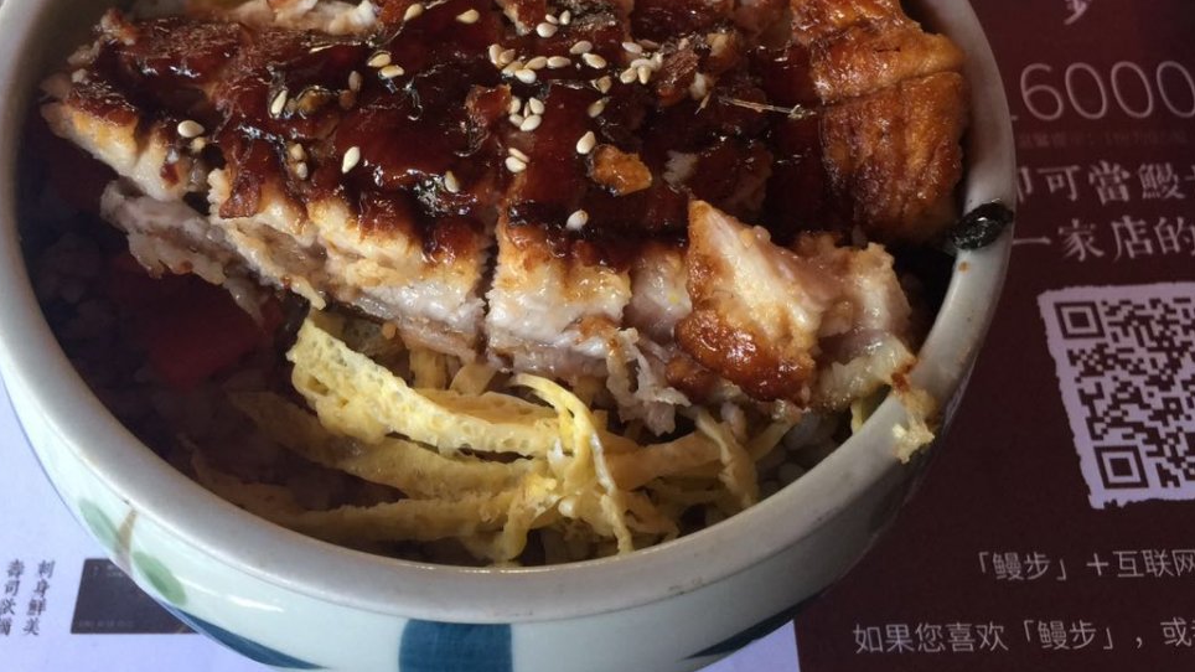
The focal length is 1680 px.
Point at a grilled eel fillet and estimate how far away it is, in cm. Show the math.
Location: (548, 146)
Endpoints: (50, 102), (950, 184)
Apparent span = √((950 − 50)² + (184 − 102)²) = 904 px
True span ≈ 13.5 cm
Distance = focal length × true span ÷ apparent span = 1680 × 13.5 ÷ 904 = 25.1 cm
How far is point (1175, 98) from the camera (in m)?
0.33
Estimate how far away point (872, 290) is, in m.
0.23
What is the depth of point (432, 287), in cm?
24.4
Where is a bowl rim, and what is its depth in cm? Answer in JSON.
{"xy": [362, 568], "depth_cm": 21.0}
